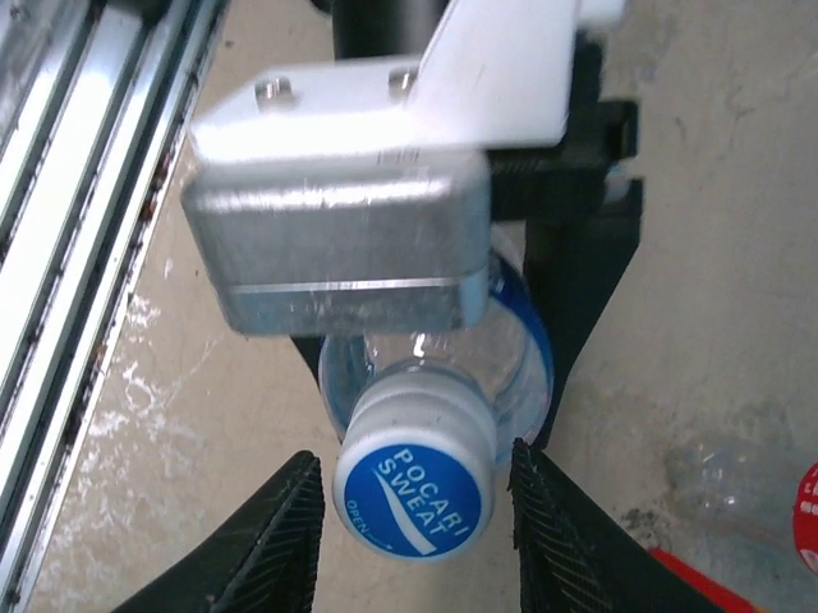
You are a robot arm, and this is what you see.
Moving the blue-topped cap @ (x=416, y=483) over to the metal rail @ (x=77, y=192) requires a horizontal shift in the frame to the left.
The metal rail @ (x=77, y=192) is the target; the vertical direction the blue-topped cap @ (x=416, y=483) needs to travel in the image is up.
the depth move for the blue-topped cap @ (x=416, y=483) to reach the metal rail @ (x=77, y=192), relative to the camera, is farther
